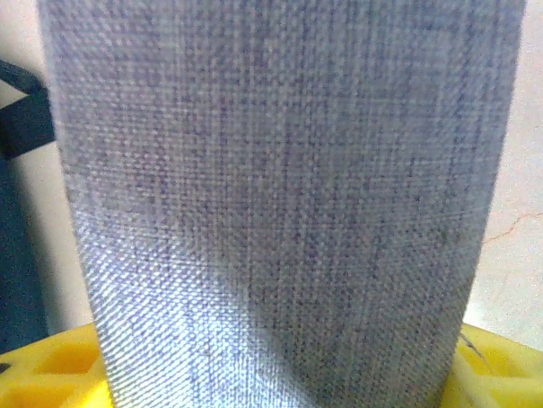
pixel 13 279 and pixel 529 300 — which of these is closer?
pixel 529 300

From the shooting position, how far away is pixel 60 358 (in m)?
0.067

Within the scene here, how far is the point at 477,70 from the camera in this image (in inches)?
1.93

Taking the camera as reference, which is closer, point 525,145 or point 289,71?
point 289,71

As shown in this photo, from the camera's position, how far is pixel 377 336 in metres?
0.058

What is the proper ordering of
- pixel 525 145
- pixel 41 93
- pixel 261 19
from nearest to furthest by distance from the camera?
pixel 261 19, pixel 525 145, pixel 41 93

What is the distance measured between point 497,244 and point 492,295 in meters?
0.023

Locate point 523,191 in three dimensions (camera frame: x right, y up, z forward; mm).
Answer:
(99, 5, 136)

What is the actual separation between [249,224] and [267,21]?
0.028m

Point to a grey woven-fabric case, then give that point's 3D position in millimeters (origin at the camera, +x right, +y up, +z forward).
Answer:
(276,191), at (1, 2, 51)

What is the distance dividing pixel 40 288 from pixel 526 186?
0.831ft

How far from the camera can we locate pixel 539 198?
0.443ft

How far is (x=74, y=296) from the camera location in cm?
20.4

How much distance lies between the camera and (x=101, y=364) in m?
0.065

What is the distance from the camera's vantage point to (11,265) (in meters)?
0.195

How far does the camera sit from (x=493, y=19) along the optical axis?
0.048 metres

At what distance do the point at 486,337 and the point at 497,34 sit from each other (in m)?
0.059

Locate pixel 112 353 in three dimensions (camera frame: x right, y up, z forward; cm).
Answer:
(-2.7, -2.5, 5.9)
